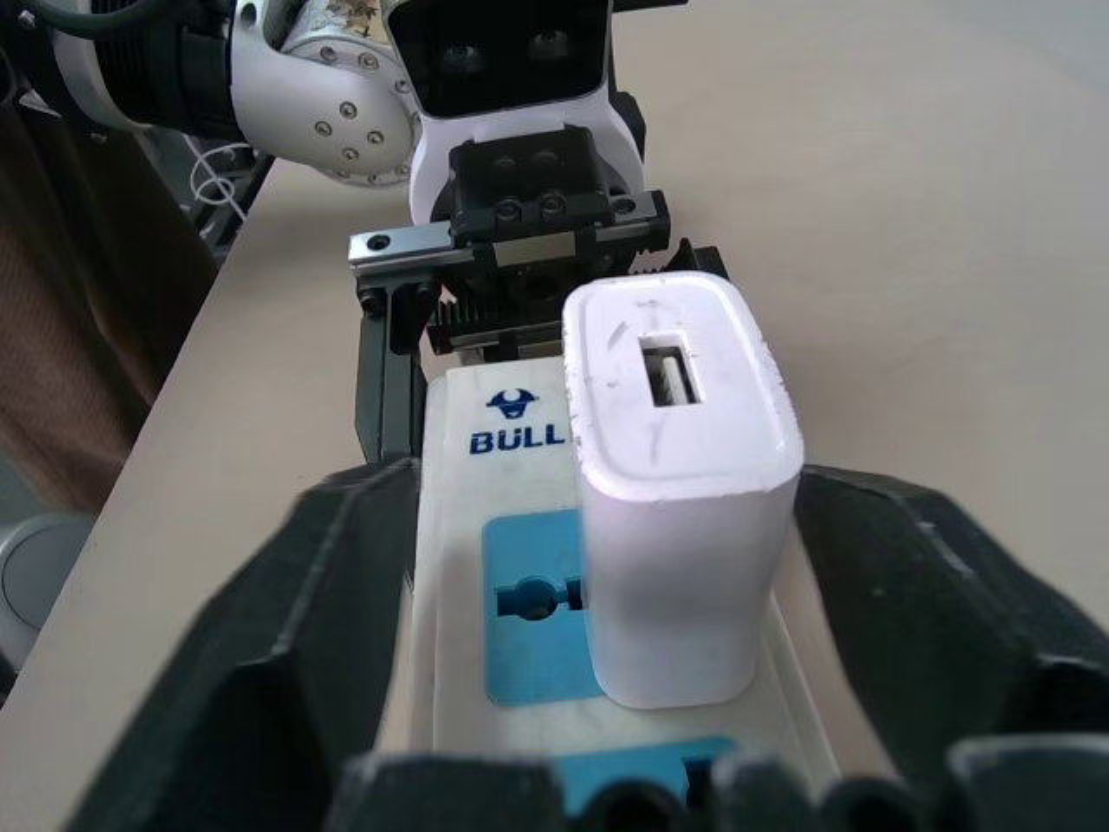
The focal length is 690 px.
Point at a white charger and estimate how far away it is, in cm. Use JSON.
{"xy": [678, 467], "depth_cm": 7.6}
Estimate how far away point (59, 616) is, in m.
0.156
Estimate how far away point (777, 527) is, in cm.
7.8
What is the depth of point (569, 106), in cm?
15.7
